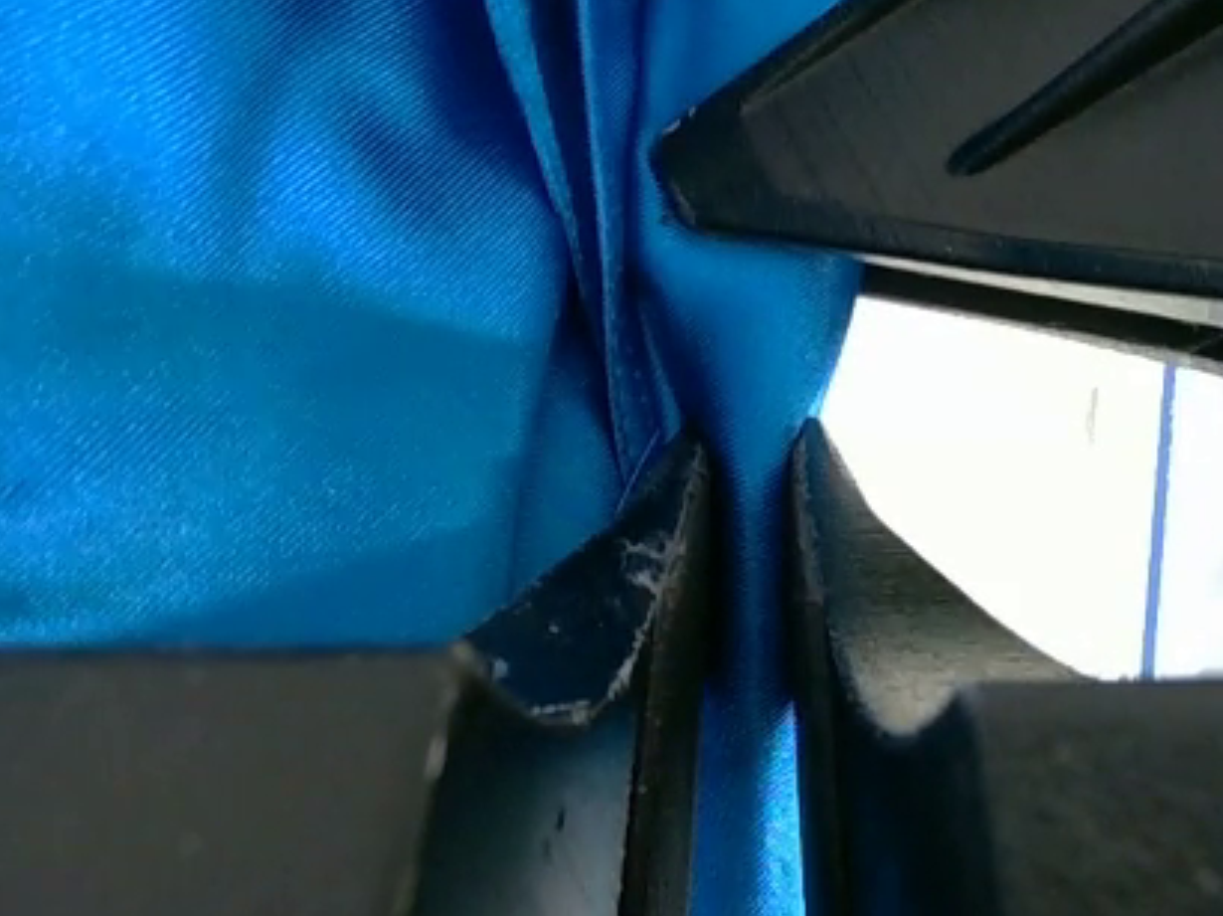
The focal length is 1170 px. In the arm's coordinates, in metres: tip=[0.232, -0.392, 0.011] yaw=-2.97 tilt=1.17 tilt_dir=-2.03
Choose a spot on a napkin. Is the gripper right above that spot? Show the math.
Napkin: pixel (138, 177)
Spot straight below the gripper: (647, 436)
Gap right in the picture ≈ -0.059 m
Gap up in the picture ≈ 0.033 m
Picture right, in the arm's axes = (cos(yaw), sin(yaw)) = (cos(-2.97), sin(-2.97)) = (-0.985, -0.171)
Picture up, in the arm's axes = (-sin(yaw), cos(yaw)) = (0.171, -0.985)
Move = gap right * picture right + gap up * picture up = -0.059 * (-0.985, -0.171) + 0.033 * (0.171, -0.985) = (0.064, -0.022) m
Target = tip + move = (0.232, -0.392) + (0.064, -0.022) = (0.296, -0.414) m
Length of the move = sqrt(0.064^2 + (-0.022)^2) = 0.068 m
Lined up (within 0.02 m)? 0.068 >= 0.02, so no
